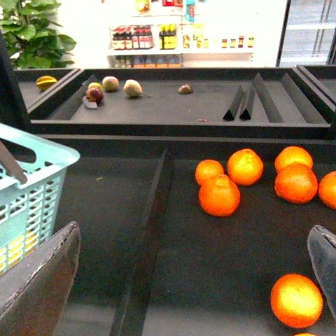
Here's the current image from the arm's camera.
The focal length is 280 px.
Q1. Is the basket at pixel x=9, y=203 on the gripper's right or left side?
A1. Left

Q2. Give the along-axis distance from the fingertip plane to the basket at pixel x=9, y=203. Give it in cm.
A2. 19cm

